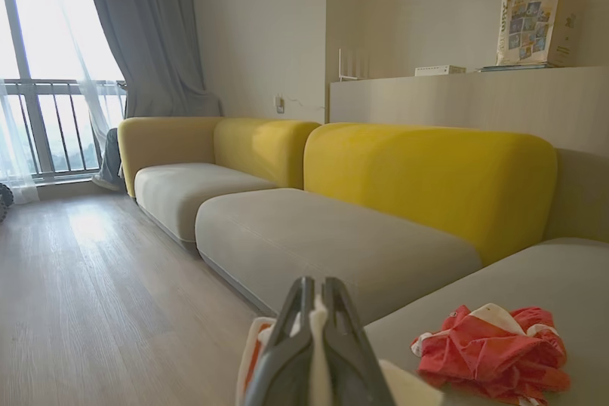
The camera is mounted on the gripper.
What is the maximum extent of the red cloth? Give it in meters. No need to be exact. I'd guess 0.19 m.
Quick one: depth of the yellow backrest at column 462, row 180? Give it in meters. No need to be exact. The depth is 1.19 m.
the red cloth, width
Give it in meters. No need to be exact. I'd put it at 0.13 m.
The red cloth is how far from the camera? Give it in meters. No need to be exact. About 0.46 m from the camera.
